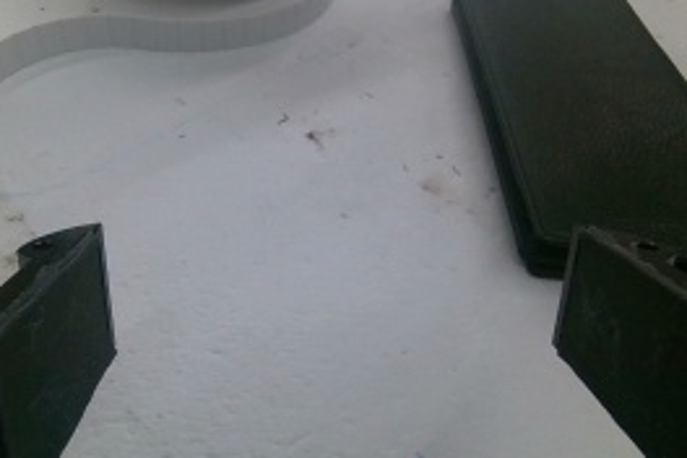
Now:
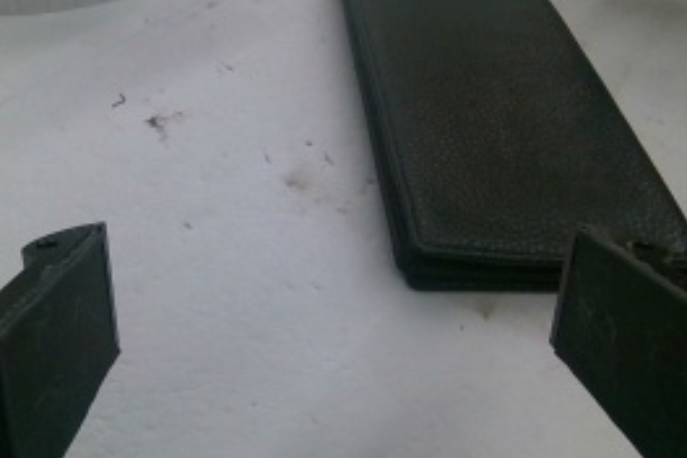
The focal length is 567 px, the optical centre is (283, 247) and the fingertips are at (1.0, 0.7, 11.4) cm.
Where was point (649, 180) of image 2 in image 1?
out of view
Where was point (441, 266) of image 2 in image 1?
[560, 257]
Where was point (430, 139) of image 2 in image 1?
[547, 152]
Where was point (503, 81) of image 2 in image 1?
[613, 109]
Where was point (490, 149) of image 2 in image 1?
[602, 162]
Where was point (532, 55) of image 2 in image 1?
[639, 87]
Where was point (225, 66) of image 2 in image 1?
[366, 94]
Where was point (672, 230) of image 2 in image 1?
out of view
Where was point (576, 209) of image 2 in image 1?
[683, 216]
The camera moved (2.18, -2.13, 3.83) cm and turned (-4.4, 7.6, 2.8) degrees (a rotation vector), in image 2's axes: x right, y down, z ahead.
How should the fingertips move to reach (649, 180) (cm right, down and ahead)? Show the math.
Same point in image 1: out of view, so can't triangulate
Depth by eye: about 18.2 cm
Right of the camera: about 11.9 cm
Down from the camera: about -2.2 cm
Offset = (right, down, depth) - fingertips = (11.9, -2.2, 18.2) - (1.0, 0.7, 11.4) = (10.9, -2.9, 6.8) cm
Would the fingertips close on that exact spot? no
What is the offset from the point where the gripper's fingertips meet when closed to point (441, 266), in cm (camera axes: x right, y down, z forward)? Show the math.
Same point in image 1: (560, 257)
Lens distortion: small
Without the rotation = (560, 257) rotated by (4.4, -7.6, -2.8) degrees = (472, 203)
Parallax in y = 203 - 266 = -63 px
Pixels from centre = 203 - 247 = -44 px
Depth = (focal length * move down - pixels from centre * move ahead) / parallax = (567 * (-2.13) - (-44) * 3.83) / (-63) = (-1207.71 - (-168.52)) / (-63) = -1039.19 / (-63) = 16.5 cm
Right of the camera = (x - centre x) * depth / focal length = (441 - 283) * 16.5 / 567 = 4.6 cm
Down from the camera = (y - centre y) * depth / focal length = (266 - 247) * 16.5 / 567 = 0.6 cm
Offset = (right, down, depth) - fingertips = (4.6, 0.6, 16.5) - (1.0, 0.7, 11.4) = (3.6, -0.1, 5.1) cm
Would the fingertips close on that exact spot? no
